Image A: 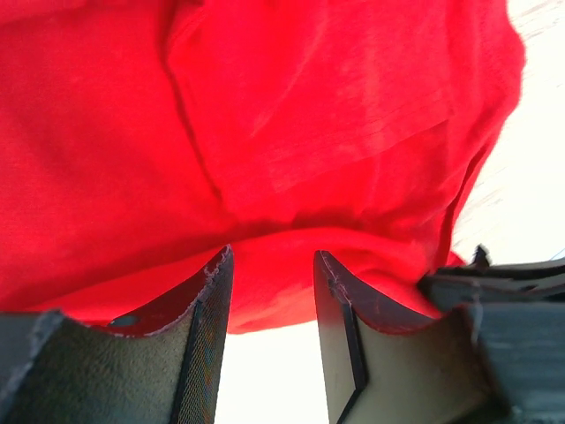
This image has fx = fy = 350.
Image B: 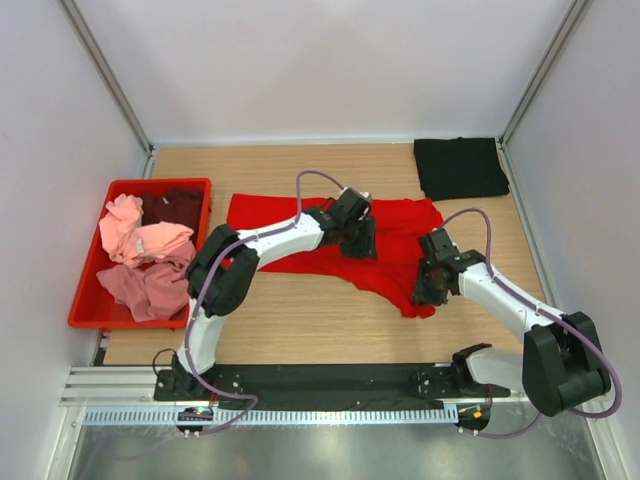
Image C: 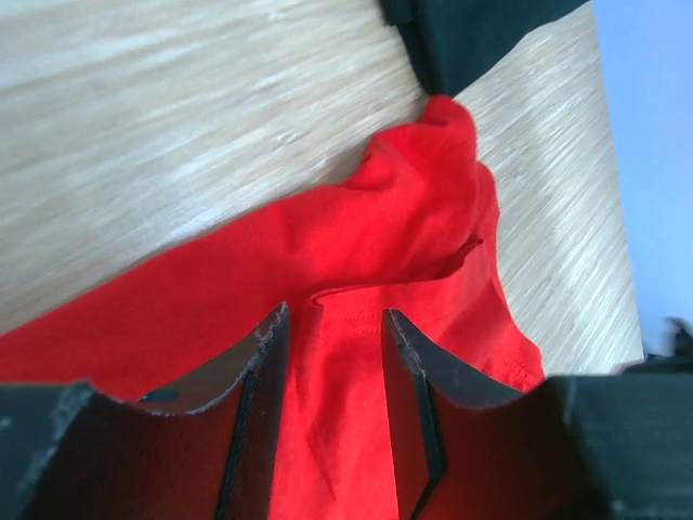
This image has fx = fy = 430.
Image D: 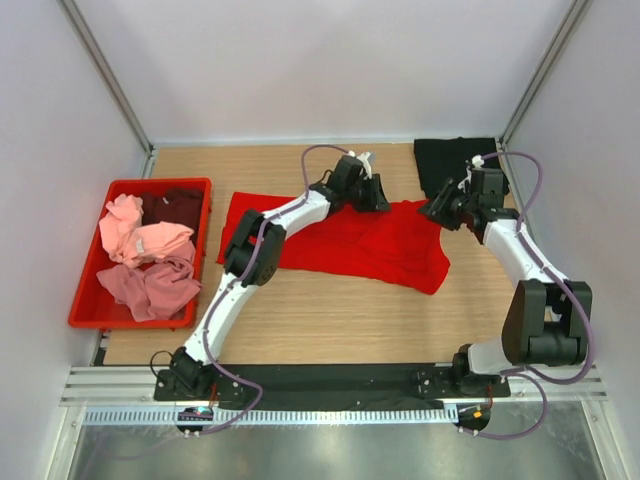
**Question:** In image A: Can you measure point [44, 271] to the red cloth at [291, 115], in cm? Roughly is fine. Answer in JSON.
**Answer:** {"estimate_cm": 13}

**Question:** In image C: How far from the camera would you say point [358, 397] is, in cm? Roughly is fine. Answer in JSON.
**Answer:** {"estimate_cm": 18}

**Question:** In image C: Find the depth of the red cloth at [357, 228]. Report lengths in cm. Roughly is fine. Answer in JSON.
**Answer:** {"estimate_cm": 19}

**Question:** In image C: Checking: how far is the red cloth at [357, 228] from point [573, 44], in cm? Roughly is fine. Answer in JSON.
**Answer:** {"estimate_cm": 29}

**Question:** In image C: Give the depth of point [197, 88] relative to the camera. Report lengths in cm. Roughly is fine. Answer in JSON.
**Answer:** {"estimate_cm": 15}

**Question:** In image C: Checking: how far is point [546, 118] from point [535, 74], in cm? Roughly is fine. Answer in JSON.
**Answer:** {"estimate_cm": 3}

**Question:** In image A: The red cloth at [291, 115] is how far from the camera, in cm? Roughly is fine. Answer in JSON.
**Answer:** {"estimate_cm": 17}

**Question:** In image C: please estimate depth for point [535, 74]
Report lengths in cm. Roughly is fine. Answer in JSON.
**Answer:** {"estimate_cm": 31}

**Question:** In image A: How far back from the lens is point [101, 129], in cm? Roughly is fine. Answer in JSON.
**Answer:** {"estimate_cm": 14}

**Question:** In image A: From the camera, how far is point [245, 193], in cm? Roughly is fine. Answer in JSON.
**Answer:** {"estimate_cm": 17}

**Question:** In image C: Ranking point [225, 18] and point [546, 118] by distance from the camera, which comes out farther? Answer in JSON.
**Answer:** {"estimate": "point [546, 118]"}

